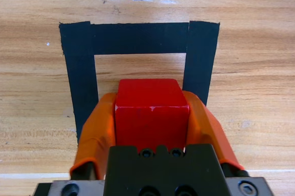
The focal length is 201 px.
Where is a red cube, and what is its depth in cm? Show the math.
Position in the image: (150, 112)
Edge pixels: (114, 115), (189, 115)
Size in pixels = 189 - 114 = 75 px
Physical size ~ 4.1 cm
Distance from the camera = focal length * physical size / size in pixels = 201 * 4.1 / 75 = 11.0 cm
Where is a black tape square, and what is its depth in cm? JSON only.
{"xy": [138, 38], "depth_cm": 13.0}
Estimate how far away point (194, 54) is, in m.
0.136
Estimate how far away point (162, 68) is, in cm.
14.0
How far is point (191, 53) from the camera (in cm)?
13.5
